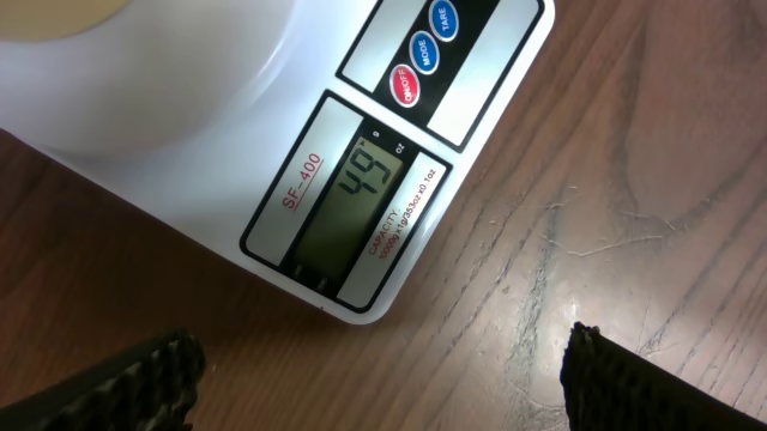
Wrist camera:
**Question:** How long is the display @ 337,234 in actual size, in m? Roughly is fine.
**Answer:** It's 0.05 metres long.

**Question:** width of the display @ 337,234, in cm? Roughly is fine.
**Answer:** 2 centimetres wide.

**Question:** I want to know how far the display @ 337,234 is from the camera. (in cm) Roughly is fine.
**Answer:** Estimated at 15 centimetres.

